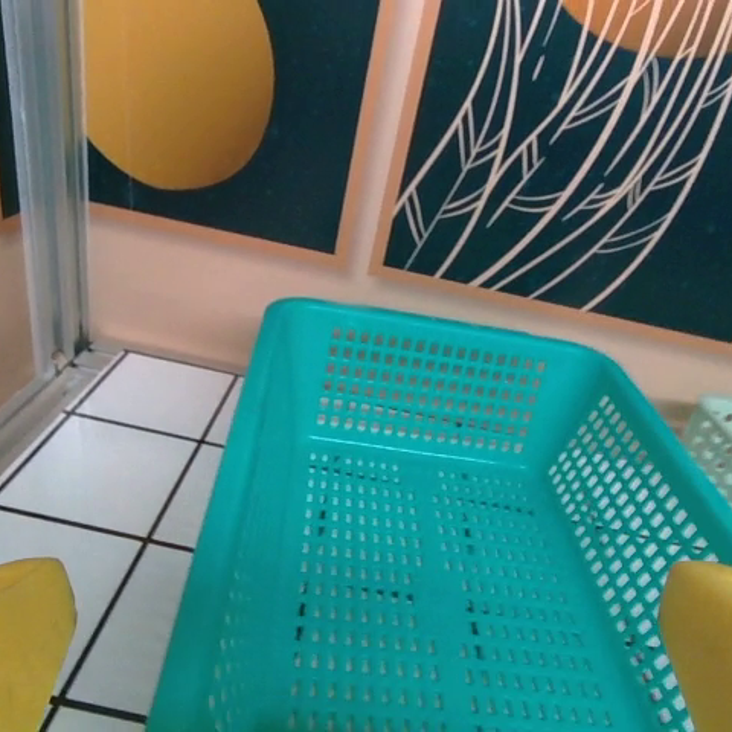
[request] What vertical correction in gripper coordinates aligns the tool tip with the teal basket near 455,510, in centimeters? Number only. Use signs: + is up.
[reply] -20.5
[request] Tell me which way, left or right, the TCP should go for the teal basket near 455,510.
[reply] right
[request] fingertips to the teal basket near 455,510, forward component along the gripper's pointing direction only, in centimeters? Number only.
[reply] 26.8
